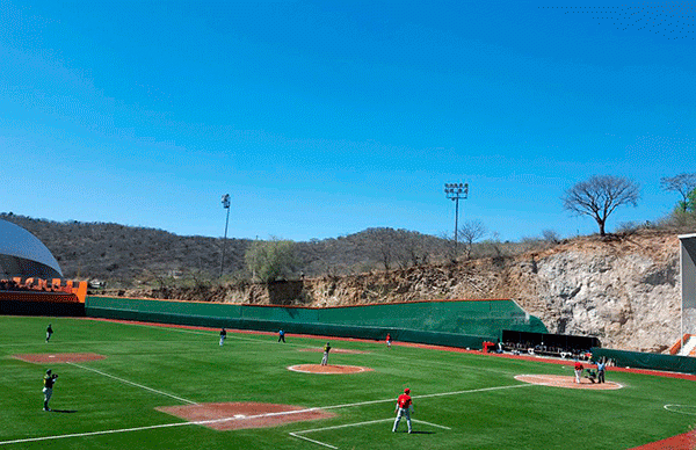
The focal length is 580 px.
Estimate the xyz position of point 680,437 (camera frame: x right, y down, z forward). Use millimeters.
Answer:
(10671, 6835, 18672)

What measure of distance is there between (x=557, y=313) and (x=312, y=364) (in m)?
29.7

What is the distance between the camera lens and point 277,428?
58.2 feet

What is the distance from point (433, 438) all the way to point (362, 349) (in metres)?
29.7

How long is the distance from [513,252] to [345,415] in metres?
50.4

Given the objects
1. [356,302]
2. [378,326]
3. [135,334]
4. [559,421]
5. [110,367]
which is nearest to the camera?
[559,421]

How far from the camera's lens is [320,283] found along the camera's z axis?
74938mm

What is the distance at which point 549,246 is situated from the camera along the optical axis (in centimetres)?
6134

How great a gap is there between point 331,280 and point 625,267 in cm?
3543

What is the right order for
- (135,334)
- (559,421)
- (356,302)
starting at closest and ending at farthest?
(559,421)
(135,334)
(356,302)

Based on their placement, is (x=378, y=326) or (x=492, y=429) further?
(x=378, y=326)

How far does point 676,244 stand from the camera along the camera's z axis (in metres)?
49.7

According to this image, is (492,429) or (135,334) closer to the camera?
(492,429)

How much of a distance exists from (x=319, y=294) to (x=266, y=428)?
56.7 meters

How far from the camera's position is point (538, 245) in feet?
210

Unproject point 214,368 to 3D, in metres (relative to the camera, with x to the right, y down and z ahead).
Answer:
(-7.17, 7.67, 31.12)

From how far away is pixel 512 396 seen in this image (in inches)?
1026

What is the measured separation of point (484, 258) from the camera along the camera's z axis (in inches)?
2557

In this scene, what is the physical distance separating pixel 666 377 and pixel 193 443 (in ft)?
105

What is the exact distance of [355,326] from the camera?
2298 inches

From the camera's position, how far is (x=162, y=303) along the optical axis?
226 feet

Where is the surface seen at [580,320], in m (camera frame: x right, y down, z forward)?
(21.15, 8.70, 52.88)

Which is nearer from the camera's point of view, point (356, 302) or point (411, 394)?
point (411, 394)
